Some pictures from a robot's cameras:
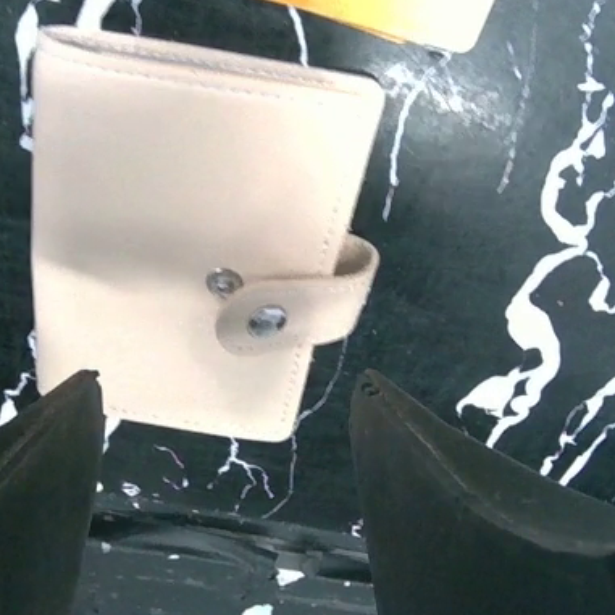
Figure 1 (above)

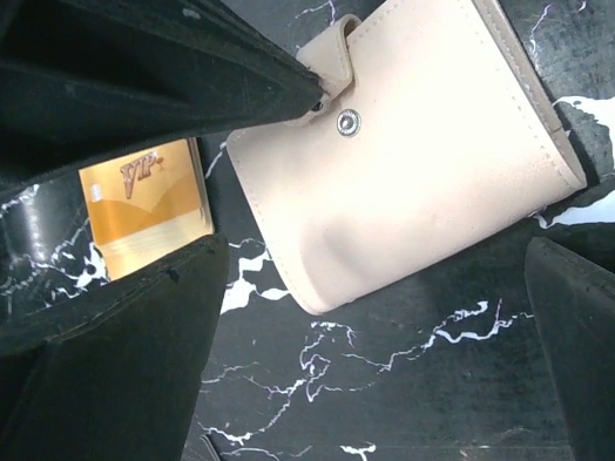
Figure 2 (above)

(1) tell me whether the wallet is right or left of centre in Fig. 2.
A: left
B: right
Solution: B
